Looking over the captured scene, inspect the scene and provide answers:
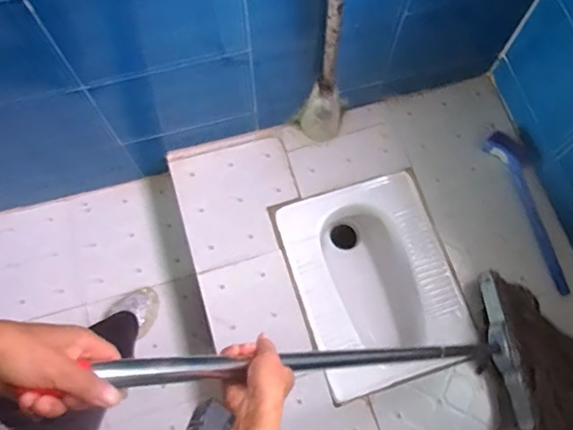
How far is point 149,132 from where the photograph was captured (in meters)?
1.29

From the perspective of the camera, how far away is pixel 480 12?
3.951 ft

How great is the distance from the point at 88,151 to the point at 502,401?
112.5 cm

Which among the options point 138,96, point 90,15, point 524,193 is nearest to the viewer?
point 90,15

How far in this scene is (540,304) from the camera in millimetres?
1262

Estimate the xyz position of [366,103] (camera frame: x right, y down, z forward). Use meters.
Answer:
(0.220, -0.308, 1.436)

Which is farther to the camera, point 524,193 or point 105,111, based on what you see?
point 524,193

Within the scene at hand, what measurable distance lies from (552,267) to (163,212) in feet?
3.37

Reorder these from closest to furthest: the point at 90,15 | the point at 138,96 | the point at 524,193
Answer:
the point at 90,15
the point at 138,96
the point at 524,193

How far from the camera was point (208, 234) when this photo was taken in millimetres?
1320

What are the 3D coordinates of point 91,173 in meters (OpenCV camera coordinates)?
(-0.515, -0.110, 1.401)

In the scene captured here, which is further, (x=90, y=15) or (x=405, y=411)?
(x=405, y=411)

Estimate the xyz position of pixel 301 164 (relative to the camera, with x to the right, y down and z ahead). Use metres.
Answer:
(0.040, -0.133, 1.384)

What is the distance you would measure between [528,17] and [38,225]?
1392mm

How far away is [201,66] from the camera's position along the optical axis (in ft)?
3.63

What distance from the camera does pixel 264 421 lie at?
49.4 cm

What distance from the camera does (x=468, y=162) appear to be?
138.8 centimetres

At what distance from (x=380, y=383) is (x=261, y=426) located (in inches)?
30.75

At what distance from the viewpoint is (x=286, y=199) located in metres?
1.36

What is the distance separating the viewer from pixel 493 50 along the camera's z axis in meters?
1.37

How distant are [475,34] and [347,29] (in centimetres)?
37.8

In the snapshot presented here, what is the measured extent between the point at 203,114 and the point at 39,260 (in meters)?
0.62
